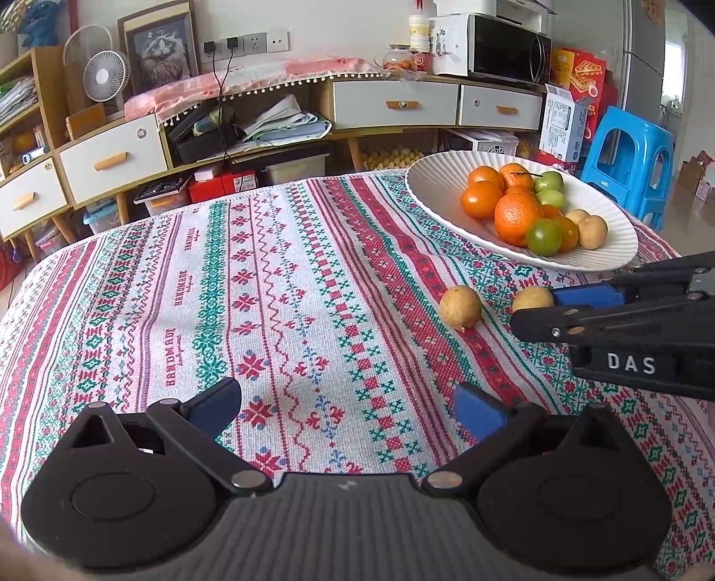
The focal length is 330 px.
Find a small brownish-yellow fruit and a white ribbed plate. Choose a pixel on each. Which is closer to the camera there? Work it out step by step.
Small brownish-yellow fruit: pixel (460, 305), depth ~ 17.6 cm
White ribbed plate: pixel (435, 180), depth ~ 28.1 cm
Comparison: 17.6 < 28.1
Closer: small brownish-yellow fruit
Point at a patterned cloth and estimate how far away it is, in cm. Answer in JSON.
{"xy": [306, 291], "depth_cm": 21.2}
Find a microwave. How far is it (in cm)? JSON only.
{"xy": [470, 45], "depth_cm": 85.0}
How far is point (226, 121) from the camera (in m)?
0.858
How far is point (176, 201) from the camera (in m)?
0.963
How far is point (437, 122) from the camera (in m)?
1.060
